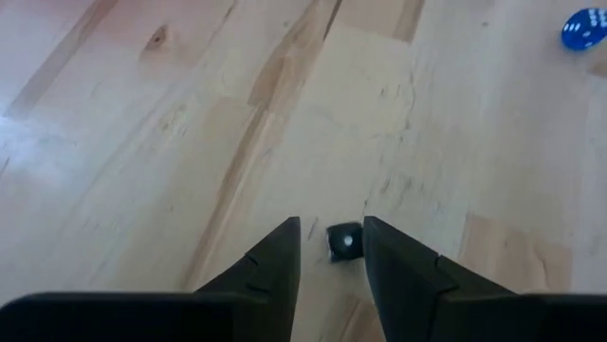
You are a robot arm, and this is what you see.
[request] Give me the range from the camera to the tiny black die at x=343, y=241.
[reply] ~115 millimetres
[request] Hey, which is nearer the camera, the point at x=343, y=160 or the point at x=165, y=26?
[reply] the point at x=343, y=160
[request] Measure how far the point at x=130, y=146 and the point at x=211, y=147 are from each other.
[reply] ~38 millimetres
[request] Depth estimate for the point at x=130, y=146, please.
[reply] ~142 millimetres
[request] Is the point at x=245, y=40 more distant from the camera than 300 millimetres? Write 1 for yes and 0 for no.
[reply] 0
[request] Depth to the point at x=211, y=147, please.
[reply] ~142 millimetres
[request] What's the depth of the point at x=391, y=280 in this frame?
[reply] ~81 millimetres
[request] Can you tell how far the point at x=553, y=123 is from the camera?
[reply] ~146 millimetres
